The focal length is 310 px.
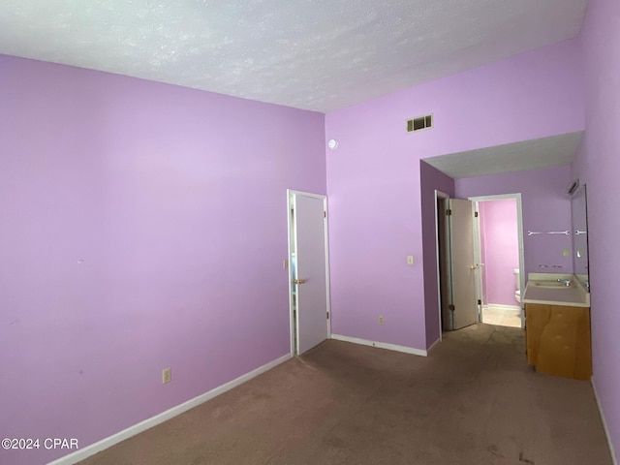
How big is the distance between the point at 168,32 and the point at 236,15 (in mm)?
459

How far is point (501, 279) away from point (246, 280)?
15.6 feet

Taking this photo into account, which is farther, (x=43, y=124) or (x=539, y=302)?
(x=539, y=302)

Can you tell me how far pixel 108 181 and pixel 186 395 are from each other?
181 centimetres

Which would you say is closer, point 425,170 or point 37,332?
point 37,332

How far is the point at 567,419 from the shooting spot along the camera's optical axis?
2303 mm

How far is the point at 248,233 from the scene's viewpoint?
125 inches

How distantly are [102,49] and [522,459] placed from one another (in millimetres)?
3703

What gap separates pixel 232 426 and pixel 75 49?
2787 millimetres

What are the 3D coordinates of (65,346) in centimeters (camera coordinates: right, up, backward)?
(-157, -73, -202)

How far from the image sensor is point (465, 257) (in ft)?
15.7

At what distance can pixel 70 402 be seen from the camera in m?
2.02

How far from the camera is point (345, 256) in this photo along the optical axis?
4.17 m

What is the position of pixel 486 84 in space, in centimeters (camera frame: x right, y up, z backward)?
(177, 148, -314)

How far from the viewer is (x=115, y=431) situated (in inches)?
87.0

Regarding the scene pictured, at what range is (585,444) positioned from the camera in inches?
80.2

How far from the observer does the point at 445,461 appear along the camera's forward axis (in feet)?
6.31

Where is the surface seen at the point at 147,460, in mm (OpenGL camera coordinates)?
(-1047, -1472, -2027)

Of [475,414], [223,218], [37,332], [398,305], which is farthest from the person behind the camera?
[398,305]

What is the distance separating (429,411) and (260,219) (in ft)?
7.51

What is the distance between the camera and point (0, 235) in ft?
5.94

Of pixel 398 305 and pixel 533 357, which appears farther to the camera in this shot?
pixel 398 305

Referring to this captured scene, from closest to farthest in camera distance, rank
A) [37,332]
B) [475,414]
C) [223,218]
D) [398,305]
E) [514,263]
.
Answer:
[37,332], [475,414], [223,218], [398,305], [514,263]
